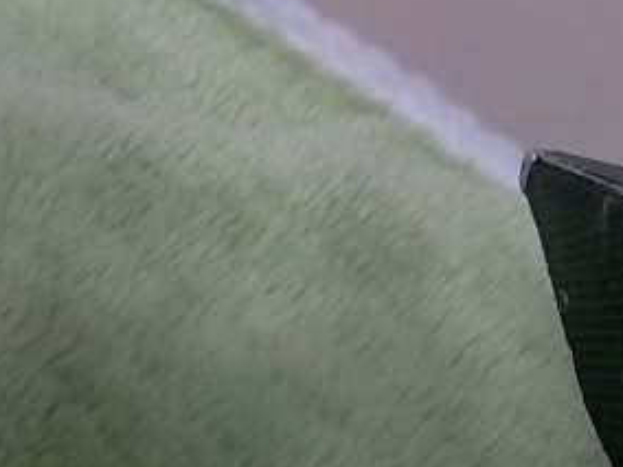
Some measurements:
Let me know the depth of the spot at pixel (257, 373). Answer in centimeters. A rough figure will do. About 13 cm from the camera.
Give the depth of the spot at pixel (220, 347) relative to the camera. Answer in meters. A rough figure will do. Roughly 0.14 m from the viewpoint.
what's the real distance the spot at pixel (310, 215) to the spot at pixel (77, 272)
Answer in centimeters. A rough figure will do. Straight line: 4 cm.
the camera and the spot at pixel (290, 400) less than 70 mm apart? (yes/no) No.
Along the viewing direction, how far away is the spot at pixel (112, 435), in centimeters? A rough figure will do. The depth is 12 cm.
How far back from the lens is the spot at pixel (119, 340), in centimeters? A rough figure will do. That's 13 cm.
